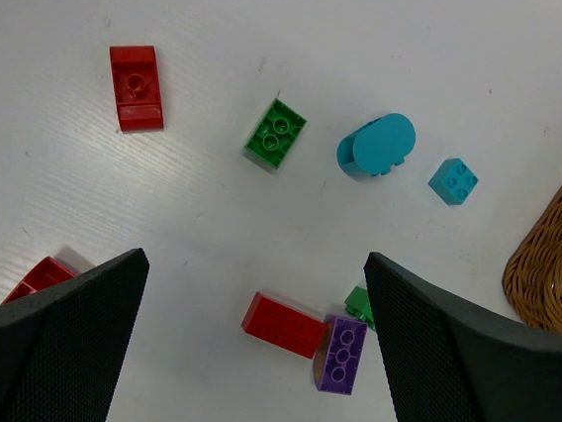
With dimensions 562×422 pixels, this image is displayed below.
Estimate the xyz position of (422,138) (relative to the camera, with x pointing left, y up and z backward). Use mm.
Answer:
(-133, 68, -367)

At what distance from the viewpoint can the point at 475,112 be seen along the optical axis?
38.4 centimetres

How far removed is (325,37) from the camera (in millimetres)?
336

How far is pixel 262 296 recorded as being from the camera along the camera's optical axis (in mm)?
309

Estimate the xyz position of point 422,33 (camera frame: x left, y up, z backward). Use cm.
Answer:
(-13.3, 16.7, -36.5)

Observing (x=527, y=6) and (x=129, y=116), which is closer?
(x=129, y=116)

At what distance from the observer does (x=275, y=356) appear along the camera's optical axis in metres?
0.329

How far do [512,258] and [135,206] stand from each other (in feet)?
1.203

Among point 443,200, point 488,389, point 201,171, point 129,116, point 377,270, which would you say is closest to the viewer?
point 488,389

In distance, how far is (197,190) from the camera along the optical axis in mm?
307

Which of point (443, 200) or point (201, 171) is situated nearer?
point (201, 171)

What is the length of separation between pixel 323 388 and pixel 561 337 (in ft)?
0.912

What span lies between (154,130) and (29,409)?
24.6cm

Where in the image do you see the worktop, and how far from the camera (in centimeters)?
(202, 32), 30.6 centimeters

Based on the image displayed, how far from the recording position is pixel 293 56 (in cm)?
32.8

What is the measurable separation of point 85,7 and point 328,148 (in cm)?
21.8

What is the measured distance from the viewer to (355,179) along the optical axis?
348 millimetres

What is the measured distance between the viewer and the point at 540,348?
6.2 cm
